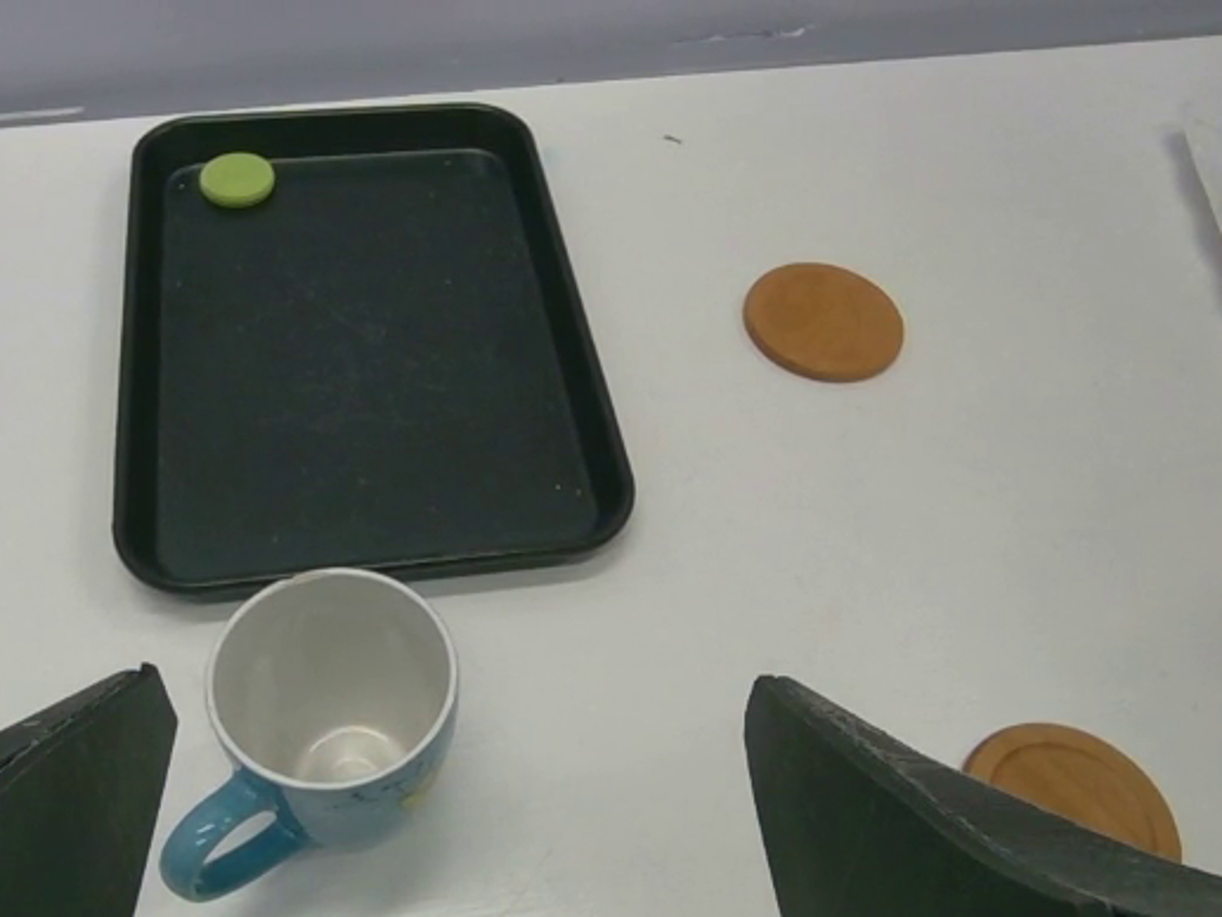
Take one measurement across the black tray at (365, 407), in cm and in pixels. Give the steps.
Actual size: about 24.3 cm
Opposite edges: (122, 359), (590, 336)
Size in the image = sqrt((590 - 122)^2 + (359 - 336)^2) = 469 px
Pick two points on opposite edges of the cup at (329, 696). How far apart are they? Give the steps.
Actual size: about 10.6 cm
Opposite edges: (291, 853), (360, 570)
Size in the image = sqrt((360 - 291)^2 + (853 - 570)^2) = 291 px
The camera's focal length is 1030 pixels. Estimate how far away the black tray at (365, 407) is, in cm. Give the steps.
Distance = focal length * actual size / size in the image = 1030 * 24.3 / 469 = 53.4 cm
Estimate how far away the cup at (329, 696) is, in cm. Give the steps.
Distance = focal length * actual size / size in the image = 1030 * 10.6 / 291 = 37.5 cm
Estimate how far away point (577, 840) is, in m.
0.417
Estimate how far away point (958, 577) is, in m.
0.494
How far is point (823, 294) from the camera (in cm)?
59.0
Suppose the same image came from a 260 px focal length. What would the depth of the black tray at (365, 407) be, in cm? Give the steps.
Distance = focal length * actual size / size in the image = 260 * 24.3 / 469 = 13.5 cm
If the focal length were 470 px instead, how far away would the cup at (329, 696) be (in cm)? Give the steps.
Distance = focal length * actual size / size in the image = 470 * 10.6 / 291 = 17.1 cm
